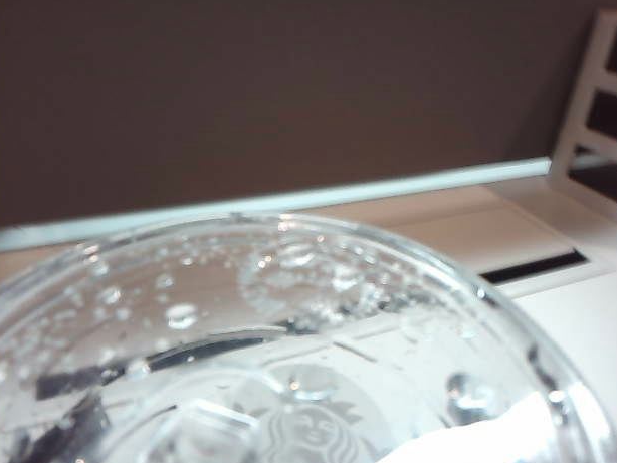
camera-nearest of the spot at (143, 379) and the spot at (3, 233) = spot at (143, 379)
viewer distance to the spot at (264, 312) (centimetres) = 27.0
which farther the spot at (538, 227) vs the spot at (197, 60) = spot at (538, 227)
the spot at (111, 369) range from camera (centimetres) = 23.0
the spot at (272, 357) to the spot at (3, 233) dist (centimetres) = 20.5
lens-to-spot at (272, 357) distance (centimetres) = 24.3
